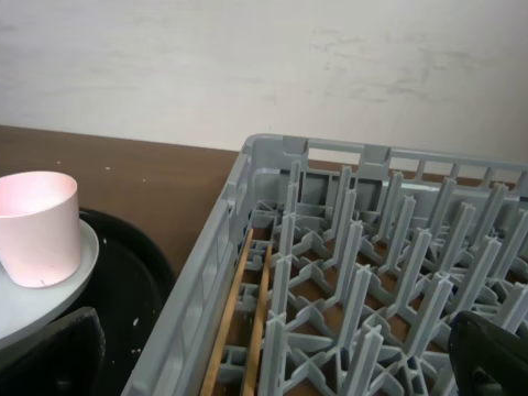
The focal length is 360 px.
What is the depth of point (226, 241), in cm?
29.3
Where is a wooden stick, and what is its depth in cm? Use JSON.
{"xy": [213, 364], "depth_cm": 24.8}
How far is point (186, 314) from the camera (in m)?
0.198
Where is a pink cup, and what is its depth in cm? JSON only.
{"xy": [40, 223], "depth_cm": 27.5}
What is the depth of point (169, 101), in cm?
60.7
